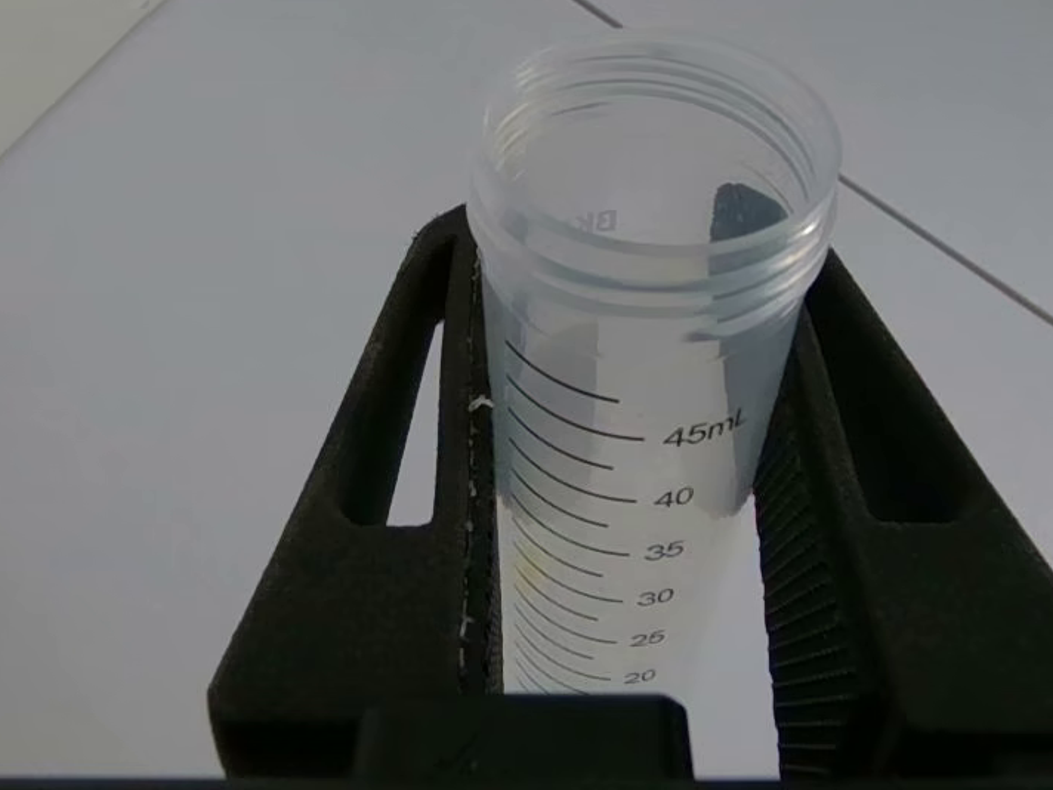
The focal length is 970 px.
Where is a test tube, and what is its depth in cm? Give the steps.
Pixel: (610, 451)
Opposite edges: (487, 351), (779, 380)
Size in the image = √((779 - 487)² + (380 - 351)²) = 293 px
Physical size ≈ 4.3 cm
Depth = focal length · physical size / size in the image = 970 · 4.3 / 293 = 14.2 cm
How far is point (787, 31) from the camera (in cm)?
43.6
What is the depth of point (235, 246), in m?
0.33
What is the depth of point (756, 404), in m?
0.14
